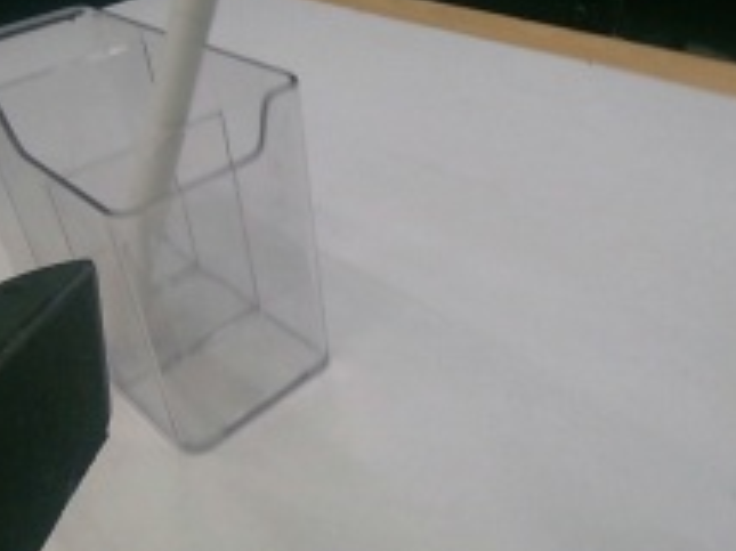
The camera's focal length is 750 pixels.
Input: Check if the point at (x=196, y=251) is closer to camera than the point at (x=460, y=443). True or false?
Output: True
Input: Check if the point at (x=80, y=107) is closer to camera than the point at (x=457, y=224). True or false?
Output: True
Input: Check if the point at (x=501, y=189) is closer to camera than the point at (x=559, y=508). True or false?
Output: False
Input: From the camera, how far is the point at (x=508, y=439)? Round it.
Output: Approximately 0.23 m
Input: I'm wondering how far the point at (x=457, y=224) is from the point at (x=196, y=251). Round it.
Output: Approximately 0.16 m
